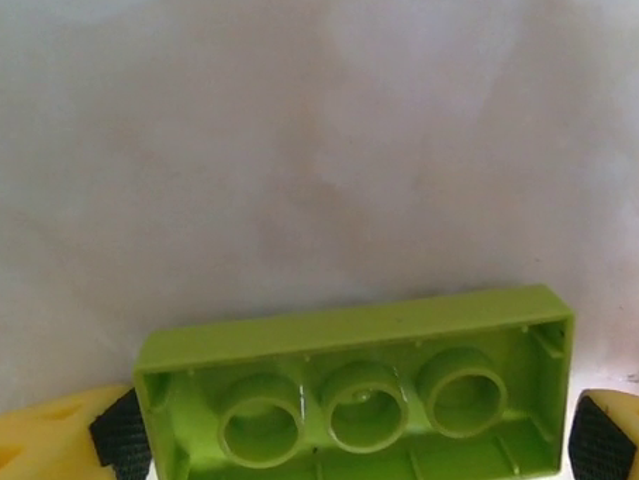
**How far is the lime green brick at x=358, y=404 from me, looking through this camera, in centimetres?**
9.1

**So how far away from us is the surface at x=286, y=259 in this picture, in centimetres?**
8.9

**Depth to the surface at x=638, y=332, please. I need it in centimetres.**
10.0

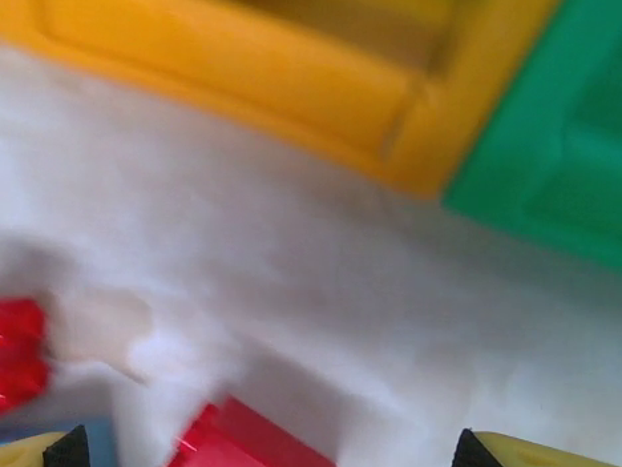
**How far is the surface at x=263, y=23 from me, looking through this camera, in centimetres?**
11.6

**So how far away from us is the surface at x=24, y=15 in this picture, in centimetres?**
12.1

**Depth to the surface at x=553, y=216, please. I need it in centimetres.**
12.2

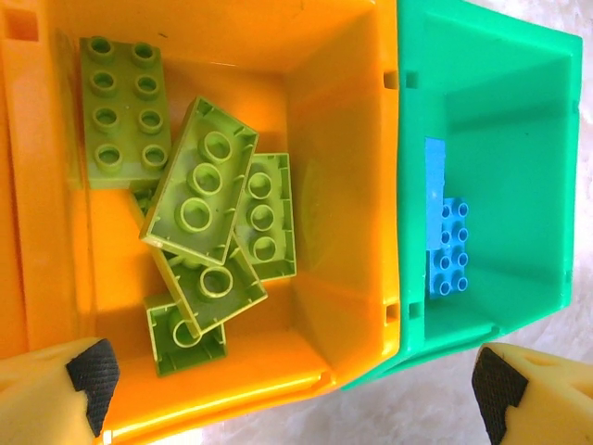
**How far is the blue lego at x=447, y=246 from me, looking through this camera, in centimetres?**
23.2

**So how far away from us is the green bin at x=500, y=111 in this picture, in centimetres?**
21.5

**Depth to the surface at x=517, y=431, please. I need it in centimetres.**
7.7

